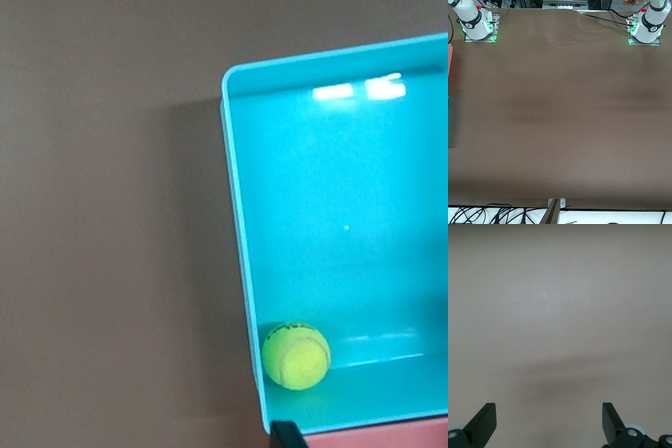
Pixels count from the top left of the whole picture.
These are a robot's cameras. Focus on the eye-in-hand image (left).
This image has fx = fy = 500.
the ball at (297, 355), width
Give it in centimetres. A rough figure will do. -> 7 cm
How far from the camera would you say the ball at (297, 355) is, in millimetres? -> 471 mm
